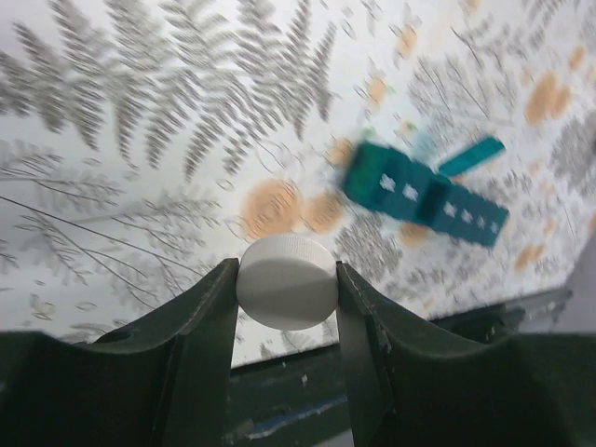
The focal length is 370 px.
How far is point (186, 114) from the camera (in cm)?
16.5
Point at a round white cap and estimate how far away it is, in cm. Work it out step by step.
Location: (286, 283)
Edge pixels: (237, 281), (336, 281)
Size in pixels = 336 - 237 = 99 px
True size ≈ 3.6 cm
Distance from the camera = focal length × true size / size in pixels = 370 × 3.6 / 99 = 13.5 cm
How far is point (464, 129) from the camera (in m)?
0.28
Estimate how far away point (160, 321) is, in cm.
8.4
